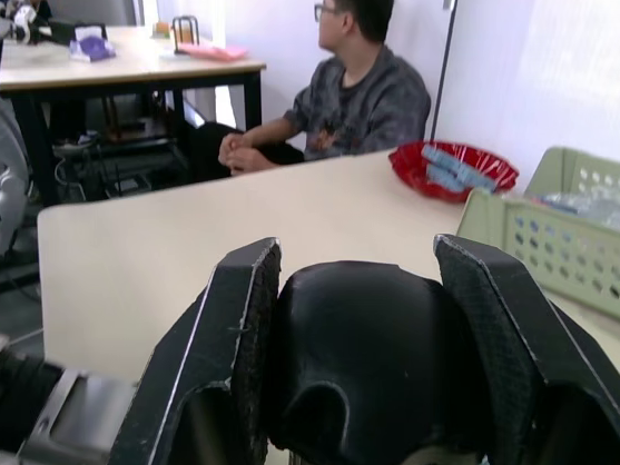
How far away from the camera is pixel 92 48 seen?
4.621 feet

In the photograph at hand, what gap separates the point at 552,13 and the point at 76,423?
899 millimetres

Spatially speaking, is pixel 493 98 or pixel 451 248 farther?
pixel 493 98

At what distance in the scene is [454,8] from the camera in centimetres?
91.3

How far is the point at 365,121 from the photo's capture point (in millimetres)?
1155

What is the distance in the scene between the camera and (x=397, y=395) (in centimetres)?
6.5

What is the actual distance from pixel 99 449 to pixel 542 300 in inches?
12.52

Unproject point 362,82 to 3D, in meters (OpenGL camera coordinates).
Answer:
(0.144, 0.415, -1.193)

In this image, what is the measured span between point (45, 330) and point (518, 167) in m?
0.829

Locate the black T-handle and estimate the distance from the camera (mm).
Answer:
(364,360), 68 mm

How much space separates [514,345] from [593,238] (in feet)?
1.610

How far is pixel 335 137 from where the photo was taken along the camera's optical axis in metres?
1.278

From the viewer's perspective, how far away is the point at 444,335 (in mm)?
74

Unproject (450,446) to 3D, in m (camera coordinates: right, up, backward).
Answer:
(0.020, -0.031, -0.063)

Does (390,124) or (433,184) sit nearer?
(433,184)

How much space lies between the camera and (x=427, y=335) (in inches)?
2.86

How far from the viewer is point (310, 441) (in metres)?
0.065
